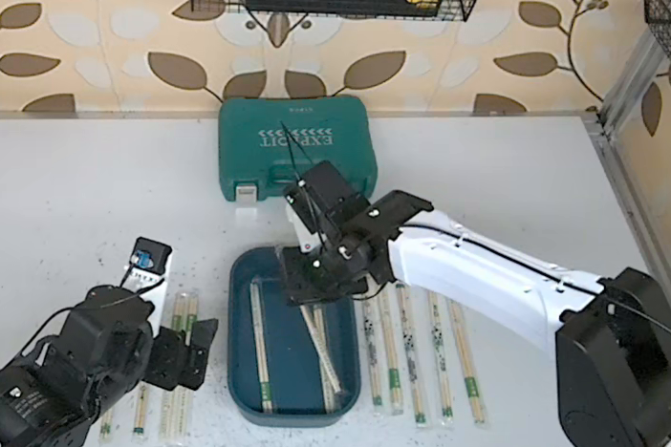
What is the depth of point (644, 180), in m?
1.197
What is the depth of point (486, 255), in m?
0.587
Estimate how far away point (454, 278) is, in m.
0.598
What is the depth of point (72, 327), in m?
0.577
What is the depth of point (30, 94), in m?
1.239
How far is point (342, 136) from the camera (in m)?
1.152
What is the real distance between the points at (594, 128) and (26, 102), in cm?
100.8
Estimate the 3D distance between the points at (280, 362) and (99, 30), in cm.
58.7
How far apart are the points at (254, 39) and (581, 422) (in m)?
0.771
